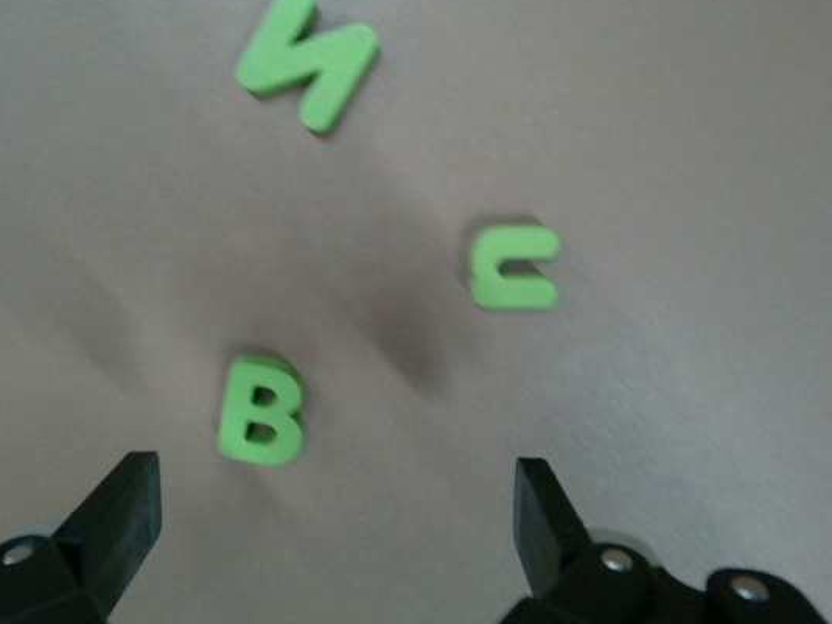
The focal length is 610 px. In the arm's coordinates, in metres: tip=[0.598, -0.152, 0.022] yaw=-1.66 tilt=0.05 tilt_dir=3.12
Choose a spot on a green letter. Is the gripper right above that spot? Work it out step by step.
Green letter: pixel (258, 420)
Spot straight below the gripper: (344, 438)
Error right in the picture ≈ -0.026 m
Error up in the picture ≈ 0.010 m
Picture right, in the arm's axes = (cos(yaw), sin(yaw)) = (cos(-1.66), sin(-1.66)) = (-0.089, -0.996)
Picture up, in the arm's axes = (-sin(yaw), cos(yaw)) = (0.996, -0.089)
Move = error right × picture right + error up × picture up = -0.026 × (-0.089, -0.996) + 0.010 × (0.996, -0.089) = (0.012, 0.025) m
New position = tip + move = (0.598, -0.152) + (0.012, 0.025) = (0.610, -0.127) m
Length of the move = √(0.012² + 0.025²) = 0.028 m
Lined up (within 0.02 m)? 0.028 ≥ 0.02, so no
